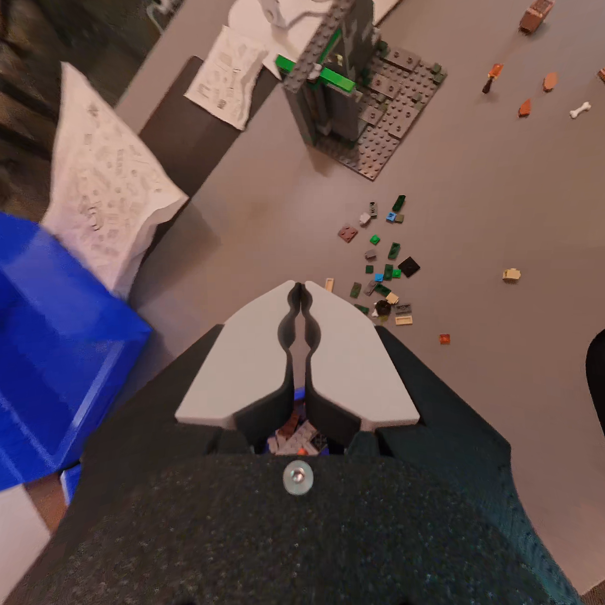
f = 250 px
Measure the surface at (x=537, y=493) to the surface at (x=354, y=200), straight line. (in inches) ~12.9 inches.
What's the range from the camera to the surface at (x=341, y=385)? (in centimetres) ~7.2 centimetres.
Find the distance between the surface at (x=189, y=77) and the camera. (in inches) ~13.5 inches.
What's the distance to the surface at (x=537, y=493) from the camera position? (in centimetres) ~22.9 centimetres.
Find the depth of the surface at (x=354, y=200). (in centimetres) ~28.2 centimetres.
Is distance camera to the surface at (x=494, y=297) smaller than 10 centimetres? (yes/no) No.
